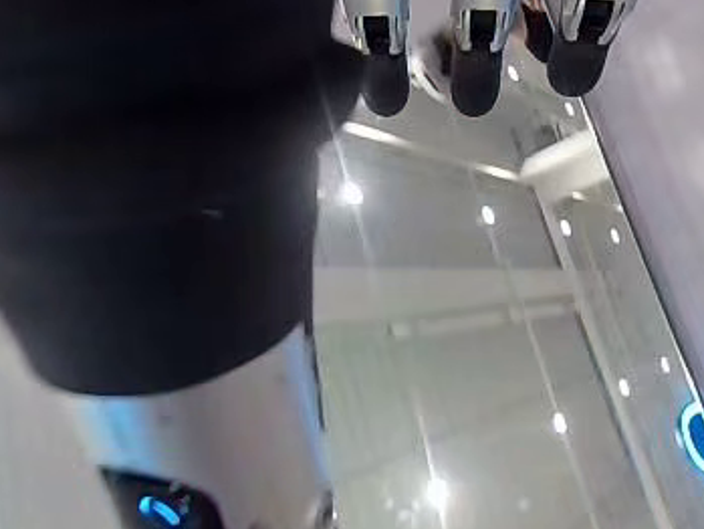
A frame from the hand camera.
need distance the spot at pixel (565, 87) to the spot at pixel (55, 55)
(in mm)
about 144 mm
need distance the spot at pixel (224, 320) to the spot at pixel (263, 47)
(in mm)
about 26 mm
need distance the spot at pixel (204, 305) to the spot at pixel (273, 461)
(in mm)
about 22 mm
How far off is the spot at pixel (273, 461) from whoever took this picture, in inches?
about 2.8 in
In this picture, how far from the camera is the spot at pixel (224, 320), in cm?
about 6.1 cm
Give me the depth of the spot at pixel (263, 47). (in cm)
about 5.2 cm
